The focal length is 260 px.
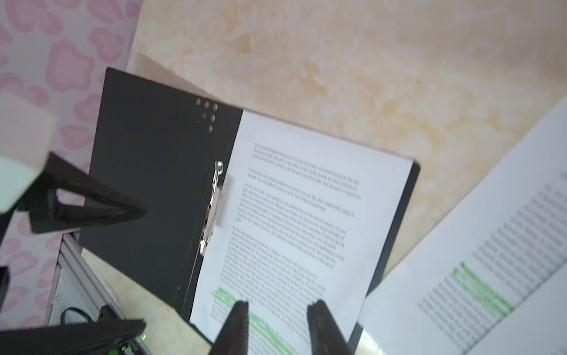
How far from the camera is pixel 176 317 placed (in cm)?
40.4

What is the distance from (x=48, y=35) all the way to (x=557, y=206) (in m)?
0.711

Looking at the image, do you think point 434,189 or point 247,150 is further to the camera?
point 247,150

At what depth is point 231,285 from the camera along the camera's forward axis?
34.8 centimetres

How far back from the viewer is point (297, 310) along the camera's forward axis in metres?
0.302

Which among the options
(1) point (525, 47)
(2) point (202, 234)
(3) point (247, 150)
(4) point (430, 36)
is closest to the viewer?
(1) point (525, 47)

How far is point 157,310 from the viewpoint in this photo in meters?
0.427

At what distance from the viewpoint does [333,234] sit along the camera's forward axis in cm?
28.1

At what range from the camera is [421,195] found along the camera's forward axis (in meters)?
0.243

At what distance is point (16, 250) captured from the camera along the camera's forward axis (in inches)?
21.02

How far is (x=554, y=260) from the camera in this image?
0.659 ft

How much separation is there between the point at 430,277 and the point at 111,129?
48.4 centimetres

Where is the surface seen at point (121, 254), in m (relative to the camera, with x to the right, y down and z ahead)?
(-0.273, 0.120, 0.433)

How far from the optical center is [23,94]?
442 mm

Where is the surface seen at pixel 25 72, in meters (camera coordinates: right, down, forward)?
(-0.451, -0.171, 0.432)

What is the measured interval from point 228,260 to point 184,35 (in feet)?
1.088

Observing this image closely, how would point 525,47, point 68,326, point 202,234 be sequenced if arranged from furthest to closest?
point 202,234 > point 525,47 > point 68,326

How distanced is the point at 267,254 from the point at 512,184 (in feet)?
0.807

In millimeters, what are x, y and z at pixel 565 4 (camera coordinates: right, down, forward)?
(214, -123, 196)

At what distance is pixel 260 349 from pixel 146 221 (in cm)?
24.7

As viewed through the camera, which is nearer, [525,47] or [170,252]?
[525,47]

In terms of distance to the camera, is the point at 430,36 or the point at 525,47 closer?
the point at 525,47

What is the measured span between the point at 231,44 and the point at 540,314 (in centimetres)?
41.0
